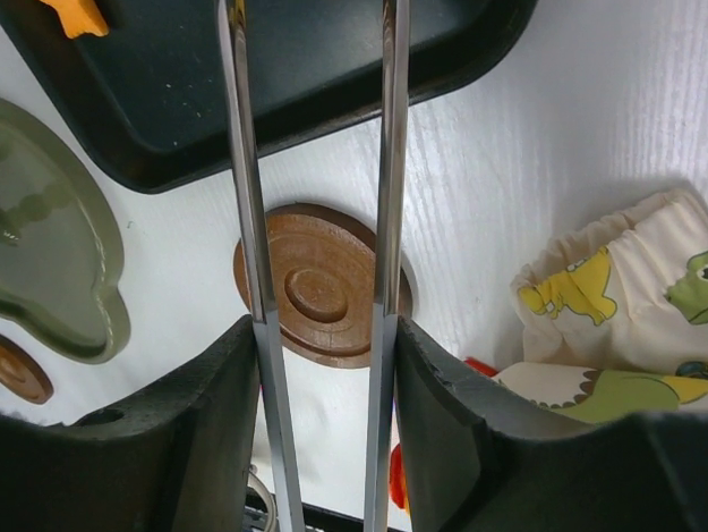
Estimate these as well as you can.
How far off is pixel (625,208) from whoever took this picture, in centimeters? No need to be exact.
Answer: Looks like 20 centimeters.
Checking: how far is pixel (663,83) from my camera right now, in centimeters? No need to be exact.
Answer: Estimated at 17 centimeters.
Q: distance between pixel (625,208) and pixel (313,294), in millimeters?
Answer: Looks like 162 millimeters.
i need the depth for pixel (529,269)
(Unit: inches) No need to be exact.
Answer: 8 inches from the camera.
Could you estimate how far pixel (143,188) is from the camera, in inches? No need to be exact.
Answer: It's roughly 10 inches from the lens.
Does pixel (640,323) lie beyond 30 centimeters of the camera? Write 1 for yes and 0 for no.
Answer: 0
